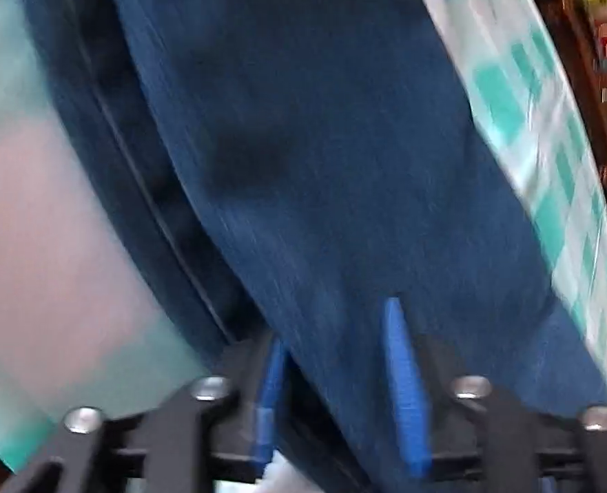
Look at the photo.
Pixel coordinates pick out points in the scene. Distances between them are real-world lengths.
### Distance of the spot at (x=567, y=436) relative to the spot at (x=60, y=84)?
4.9 inches

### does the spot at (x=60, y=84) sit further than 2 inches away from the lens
yes

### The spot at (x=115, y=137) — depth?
3.5 inches

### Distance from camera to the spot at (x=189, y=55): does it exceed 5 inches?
no

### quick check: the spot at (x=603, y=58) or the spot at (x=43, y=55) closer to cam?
the spot at (x=43, y=55)

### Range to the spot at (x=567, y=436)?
2.4 inches

